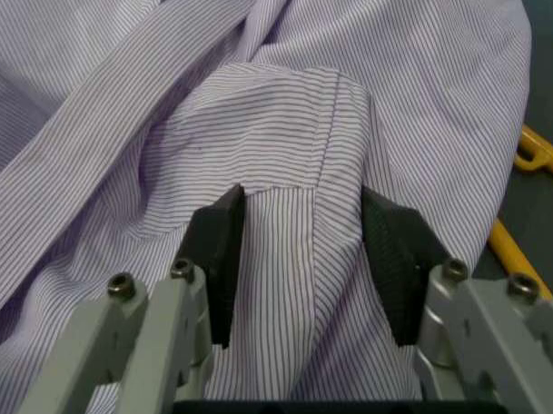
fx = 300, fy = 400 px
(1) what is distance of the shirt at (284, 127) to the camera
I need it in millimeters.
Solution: 153
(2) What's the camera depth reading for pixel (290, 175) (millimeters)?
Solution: 144
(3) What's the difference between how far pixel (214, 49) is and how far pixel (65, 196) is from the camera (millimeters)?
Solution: 29
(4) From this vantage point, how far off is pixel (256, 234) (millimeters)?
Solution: 136
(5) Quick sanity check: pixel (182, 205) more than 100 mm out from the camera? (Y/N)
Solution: Y
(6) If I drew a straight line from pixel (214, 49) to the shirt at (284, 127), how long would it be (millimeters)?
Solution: 67
